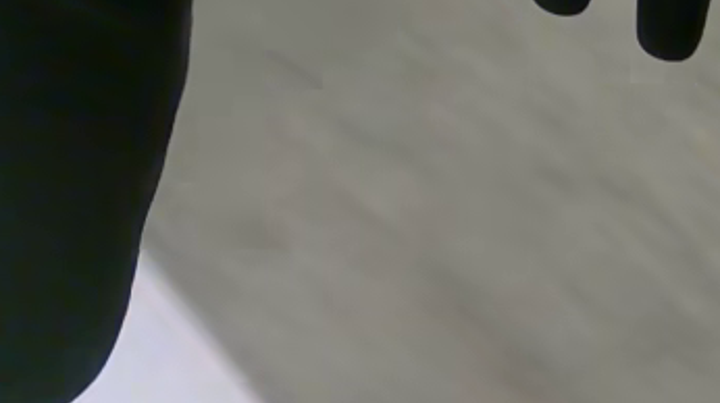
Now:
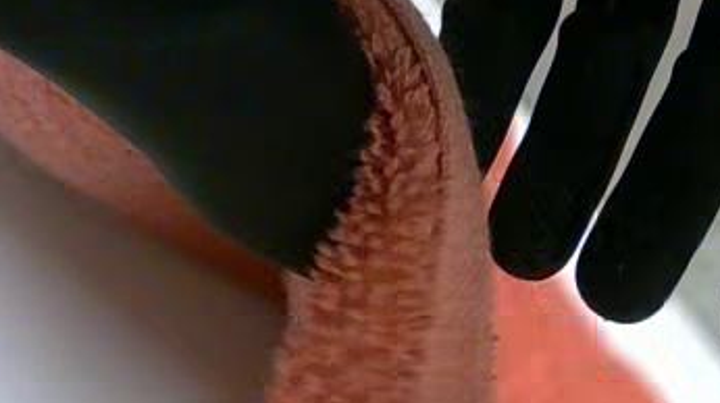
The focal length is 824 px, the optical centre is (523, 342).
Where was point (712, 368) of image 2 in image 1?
[241, 402]
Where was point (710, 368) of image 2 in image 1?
[238, 401]
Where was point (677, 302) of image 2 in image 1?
[214, 336]
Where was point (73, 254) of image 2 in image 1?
out of view
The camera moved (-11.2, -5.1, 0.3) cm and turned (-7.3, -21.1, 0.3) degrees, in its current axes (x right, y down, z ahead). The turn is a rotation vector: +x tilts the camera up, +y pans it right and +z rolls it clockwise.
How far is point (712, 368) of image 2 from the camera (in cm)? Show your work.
Same point in image 1: (241, 402)
Lens distortion: small
Corrected for the turn = (241, 402) rotated by (7.3, 21.1, -0.3) degrees = (555, 296)
Parallax in x = 555 - 712 = -157 px
Pixels from centre = 555 - 523 = 32 px
Depth = (focal length * move right - pixels from centre * move ahead) / parallax = (824 * (-11.2) - 32 * 0.3) / (-157) = (-9228.8 - 9.6) / (-157) = -9238.4 / (-157) = 58.8 cm
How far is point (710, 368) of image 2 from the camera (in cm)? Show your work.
Same point in image 1: (238, 401)
Lens distortion: small
Corrected for the turn = (238, 401) rotated by (7.3, 21.1, -0.3) degrees = (553, 295)
Parallax in x = 553 - 710 = -157 px
Pixels from centre = 553 - 523 = 30 px
Depth = (focal length * move right - pixels from centre * move ahead) / parallax = (824 * (-11.2) - 30 * 0.3) / (-157) = (-9228.8 - 9) / (-157) = -9237.8 / (-157) = 58.8 cm
